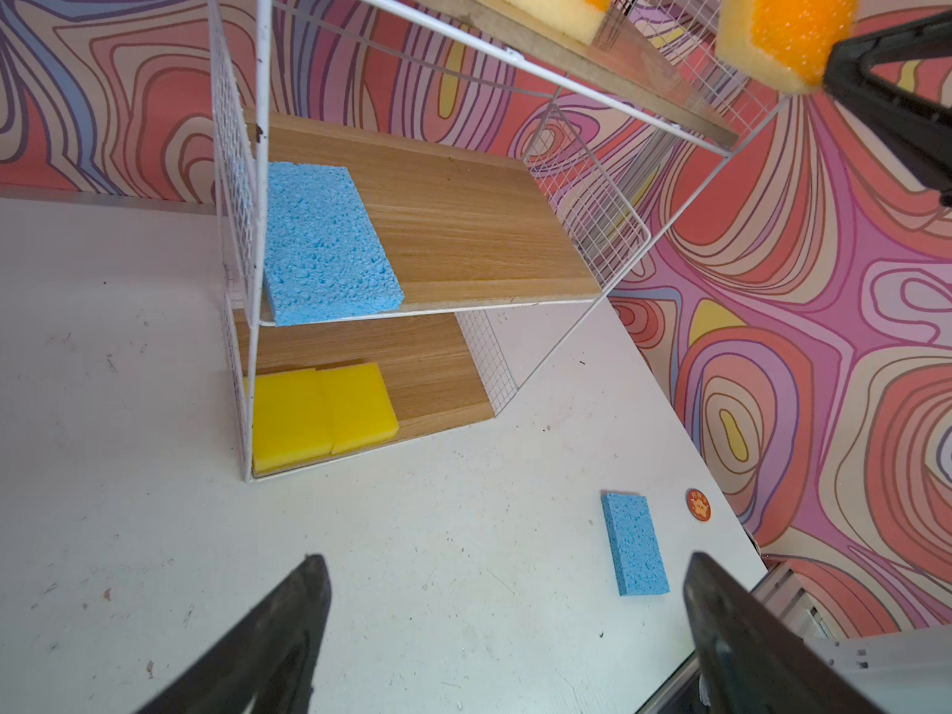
From the end effector fingertips to the blue sponge at column 330, row 277 it is 0.21 meters.
The up/down move of the end effector in its own frame that lines it up with the orange sponge at column 779, row 38 is 0.12 meters up.
Along where the gripper points, the separation between its tips and the orange sponge at column 779, row 38 is 0.13 meters.
The left/right displacement of the orange sponge at column 779, row 38 relative to the tool tip is 0.11 meters to the right.
